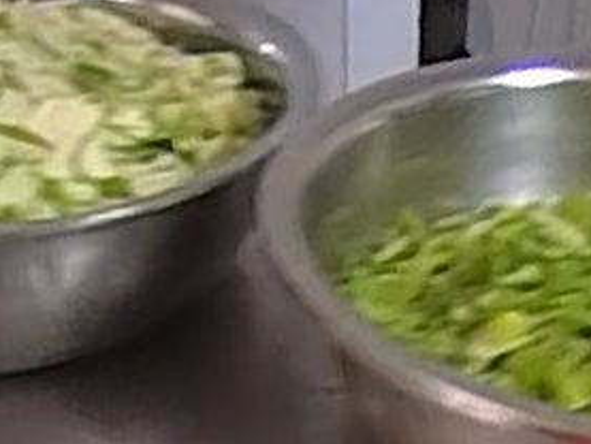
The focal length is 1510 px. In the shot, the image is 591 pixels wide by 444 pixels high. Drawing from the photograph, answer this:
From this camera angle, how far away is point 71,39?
1363mm

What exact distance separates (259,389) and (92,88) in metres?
0.289

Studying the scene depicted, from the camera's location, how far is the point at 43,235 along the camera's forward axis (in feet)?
3.484

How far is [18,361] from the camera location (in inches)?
45.84

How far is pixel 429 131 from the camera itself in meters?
1.233

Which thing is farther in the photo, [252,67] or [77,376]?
[252,67]

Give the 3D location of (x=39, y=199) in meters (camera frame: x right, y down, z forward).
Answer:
(-0.190, -0.016, 1.149)

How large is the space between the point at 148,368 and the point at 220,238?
15.1 cm

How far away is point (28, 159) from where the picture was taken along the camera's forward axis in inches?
45.82

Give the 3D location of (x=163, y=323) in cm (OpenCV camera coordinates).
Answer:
(-10.1, 7.8, 116.3)

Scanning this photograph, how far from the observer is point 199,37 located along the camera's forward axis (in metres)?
1.423

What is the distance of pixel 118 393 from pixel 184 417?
0.055m

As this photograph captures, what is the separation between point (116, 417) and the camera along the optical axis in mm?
1169

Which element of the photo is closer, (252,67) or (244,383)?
(244,383)

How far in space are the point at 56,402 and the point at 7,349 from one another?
56mm

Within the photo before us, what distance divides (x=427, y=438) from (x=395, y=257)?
0.255m

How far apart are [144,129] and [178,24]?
0.865ft

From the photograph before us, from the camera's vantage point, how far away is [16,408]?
45.68 inches

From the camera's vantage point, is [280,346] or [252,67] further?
[252,67]

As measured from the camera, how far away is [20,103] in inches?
48.14

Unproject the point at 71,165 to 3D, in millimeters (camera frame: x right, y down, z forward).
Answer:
(-169, -42, 1168)
